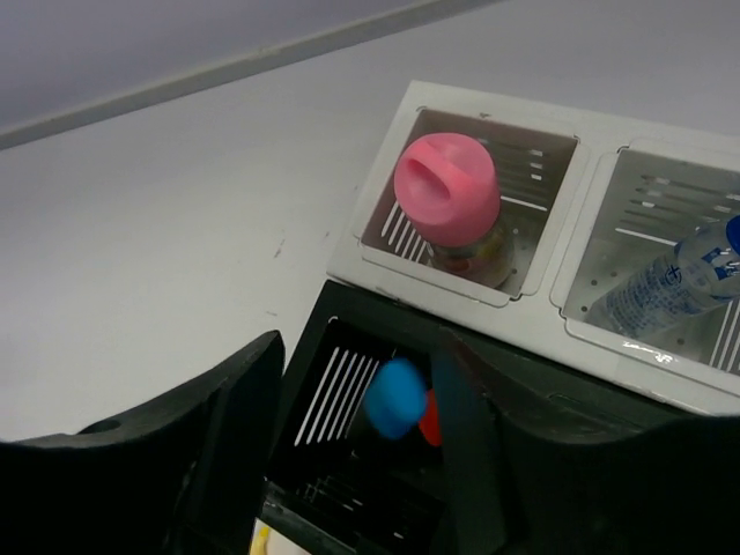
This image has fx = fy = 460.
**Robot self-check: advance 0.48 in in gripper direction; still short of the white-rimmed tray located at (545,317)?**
Yes

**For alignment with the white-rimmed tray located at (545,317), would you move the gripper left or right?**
Right

